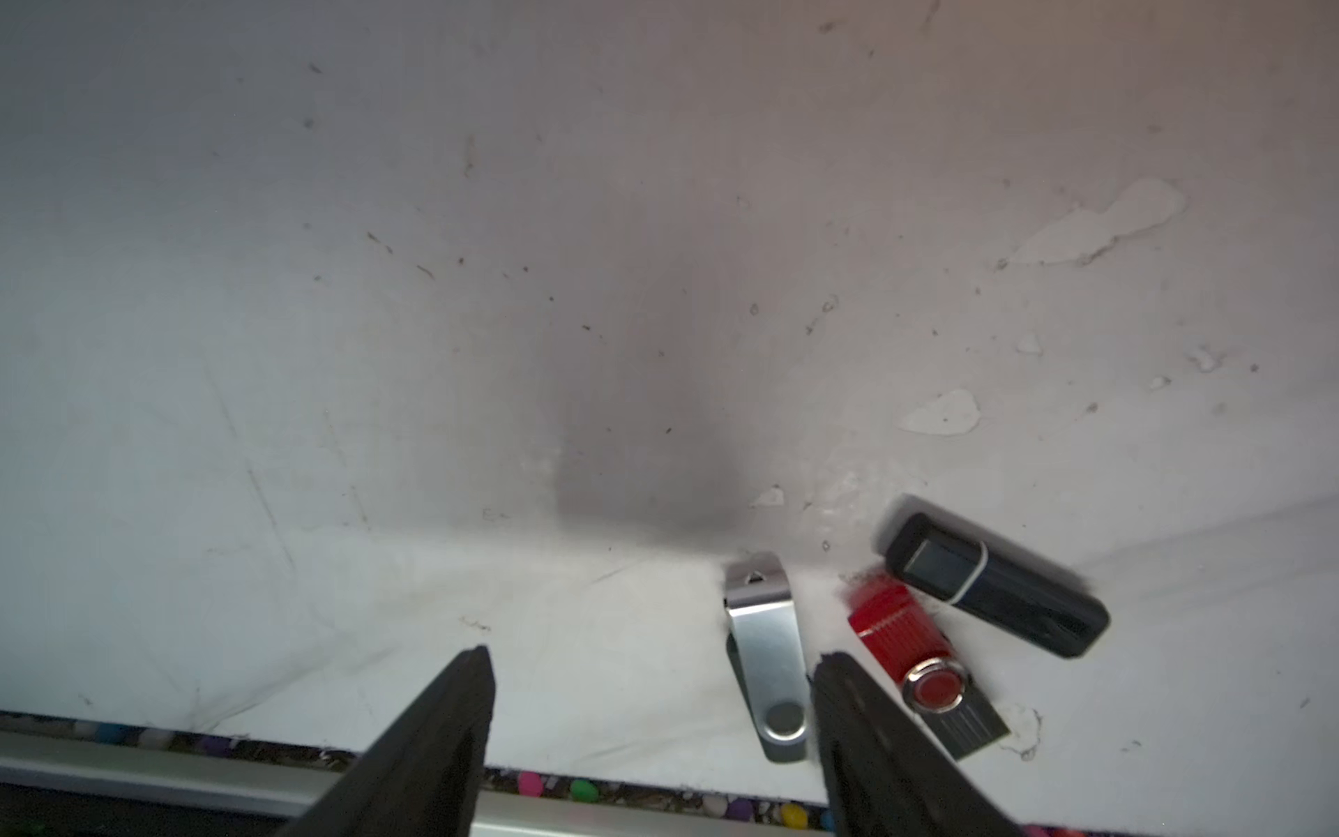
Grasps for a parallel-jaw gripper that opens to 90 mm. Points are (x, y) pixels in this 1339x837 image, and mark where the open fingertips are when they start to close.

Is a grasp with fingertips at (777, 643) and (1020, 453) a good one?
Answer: No

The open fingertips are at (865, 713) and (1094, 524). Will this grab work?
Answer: Yes

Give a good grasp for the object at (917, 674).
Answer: [[868, 725], [1062, 513]]

